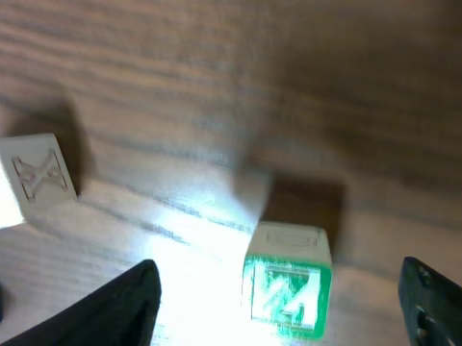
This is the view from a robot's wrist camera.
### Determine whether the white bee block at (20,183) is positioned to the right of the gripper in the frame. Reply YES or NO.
NO

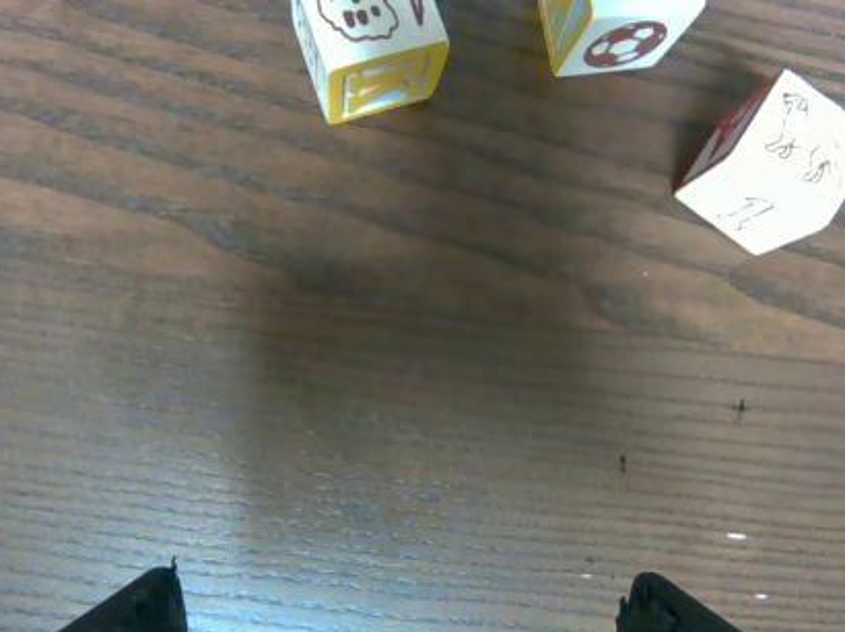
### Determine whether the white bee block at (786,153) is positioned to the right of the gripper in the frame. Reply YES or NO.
YES

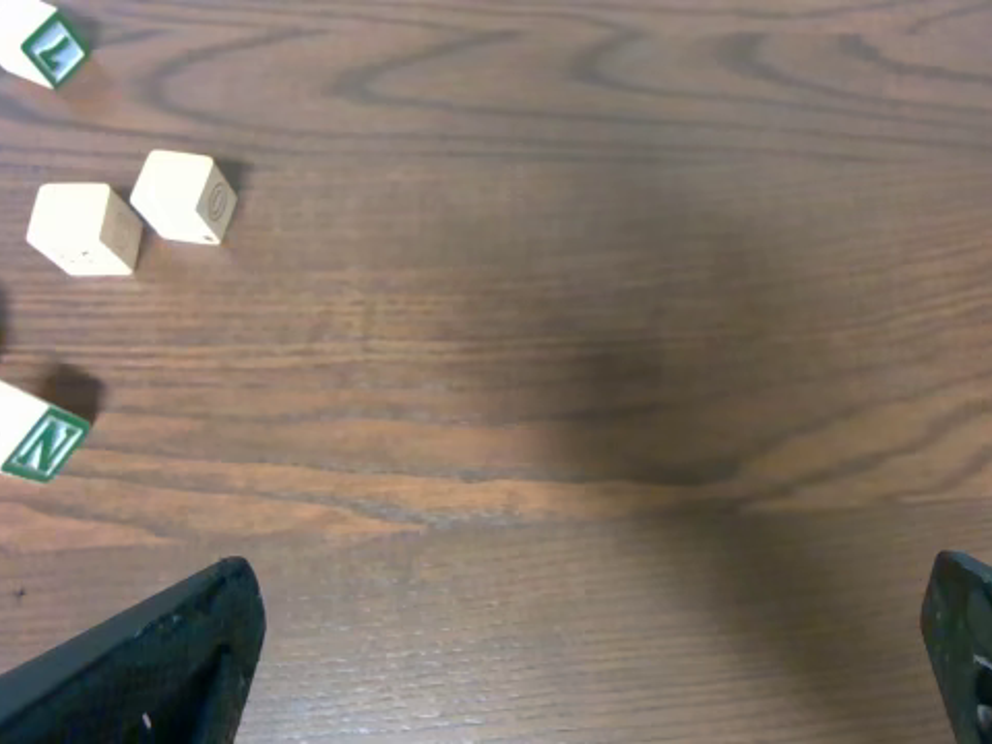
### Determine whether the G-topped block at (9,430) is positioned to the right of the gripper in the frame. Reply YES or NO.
NO

